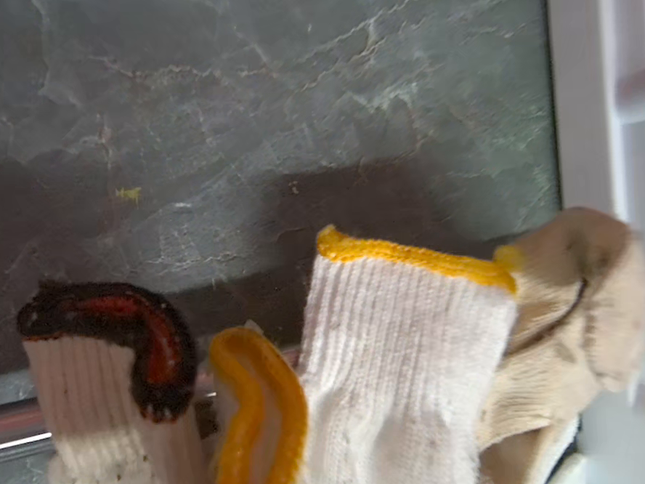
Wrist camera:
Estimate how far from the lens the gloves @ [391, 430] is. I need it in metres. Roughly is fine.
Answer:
Approximately 0.16 metres
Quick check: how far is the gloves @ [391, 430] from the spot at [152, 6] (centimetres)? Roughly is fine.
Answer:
Approximately 17 centimetres
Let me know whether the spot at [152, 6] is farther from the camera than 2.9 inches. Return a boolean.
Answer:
True
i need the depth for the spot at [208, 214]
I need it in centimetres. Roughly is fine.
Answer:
Approximately 19 centimetres
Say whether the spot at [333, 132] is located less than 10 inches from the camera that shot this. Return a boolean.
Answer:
True
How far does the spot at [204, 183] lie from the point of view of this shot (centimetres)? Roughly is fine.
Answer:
Approximately 19 centimetres
